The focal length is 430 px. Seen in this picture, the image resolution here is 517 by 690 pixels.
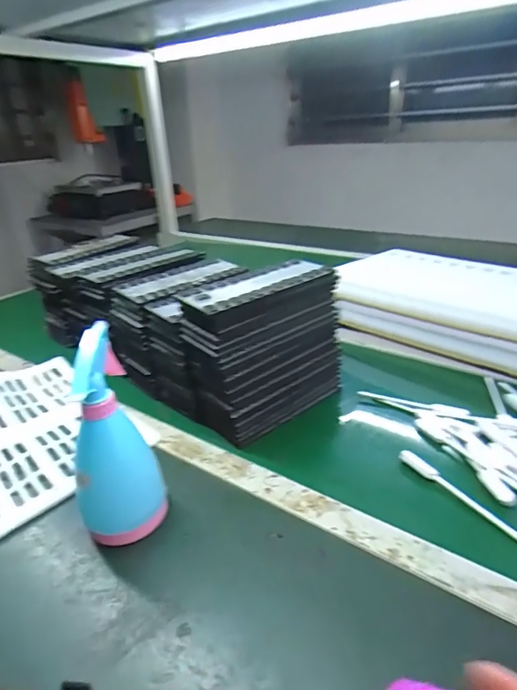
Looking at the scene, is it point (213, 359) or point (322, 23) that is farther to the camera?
point (322, 23)

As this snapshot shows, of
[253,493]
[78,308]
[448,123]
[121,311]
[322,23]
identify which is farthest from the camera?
[448,123]

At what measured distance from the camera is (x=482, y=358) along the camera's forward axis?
676mm

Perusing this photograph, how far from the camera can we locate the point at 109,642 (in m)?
0.345

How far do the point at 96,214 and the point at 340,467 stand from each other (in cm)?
205.7

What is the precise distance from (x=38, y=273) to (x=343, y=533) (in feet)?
2.201

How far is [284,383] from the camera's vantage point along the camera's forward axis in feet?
1.867

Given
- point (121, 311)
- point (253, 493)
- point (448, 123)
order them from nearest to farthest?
point (253, 493) < point (121, 311) < point (448, 123)

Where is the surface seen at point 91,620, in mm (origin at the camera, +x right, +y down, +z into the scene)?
(-140, 231, 360)

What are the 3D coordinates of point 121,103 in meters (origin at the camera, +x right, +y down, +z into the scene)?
(-0.677, -1.193, 2.125)

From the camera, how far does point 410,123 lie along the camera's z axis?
207.5cm

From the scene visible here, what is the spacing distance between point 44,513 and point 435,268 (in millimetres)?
802

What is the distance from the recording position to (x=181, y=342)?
0.540 metres

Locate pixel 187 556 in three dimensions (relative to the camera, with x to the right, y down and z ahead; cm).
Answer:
(-6.9, 20.4, 41.5)

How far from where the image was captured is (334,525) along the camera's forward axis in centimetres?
43.1

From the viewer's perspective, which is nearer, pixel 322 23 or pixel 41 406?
pixel 41 406

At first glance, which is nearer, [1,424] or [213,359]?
[213,359]

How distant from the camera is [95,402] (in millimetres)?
382

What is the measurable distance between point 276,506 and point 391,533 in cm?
11.6

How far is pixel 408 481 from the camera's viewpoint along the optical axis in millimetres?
487

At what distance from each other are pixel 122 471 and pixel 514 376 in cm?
57.3

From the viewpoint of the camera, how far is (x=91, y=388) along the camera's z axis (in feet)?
1.225

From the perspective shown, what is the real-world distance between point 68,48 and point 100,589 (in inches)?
52.33
